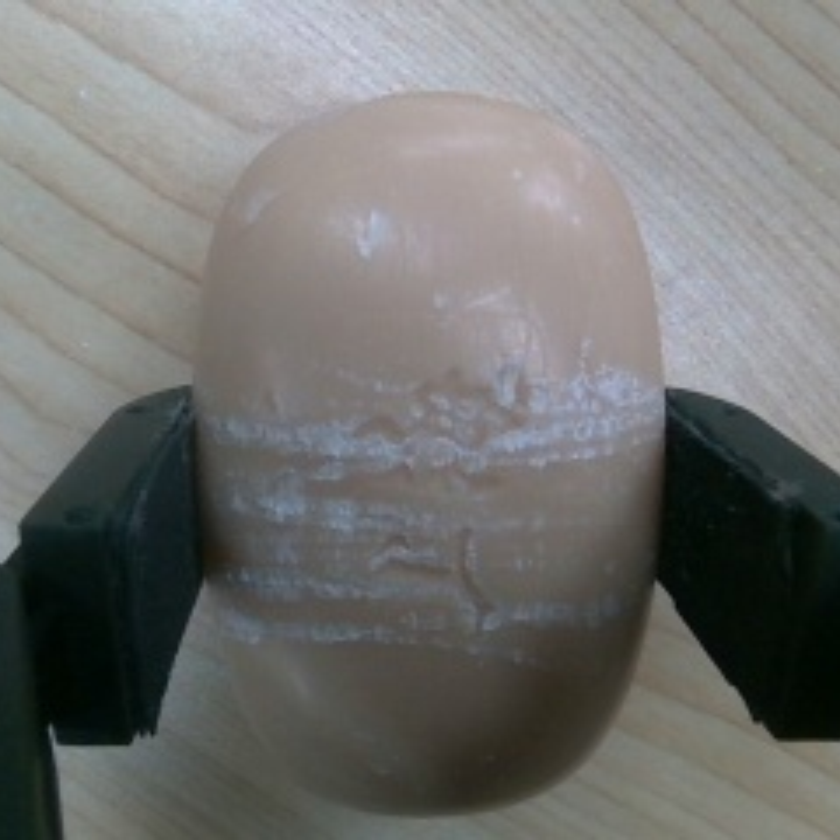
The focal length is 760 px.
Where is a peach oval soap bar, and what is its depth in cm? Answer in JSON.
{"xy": [428, 369], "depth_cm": 7.1}
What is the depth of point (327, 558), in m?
0.07
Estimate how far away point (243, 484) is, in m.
0.08
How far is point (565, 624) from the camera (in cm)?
7.6
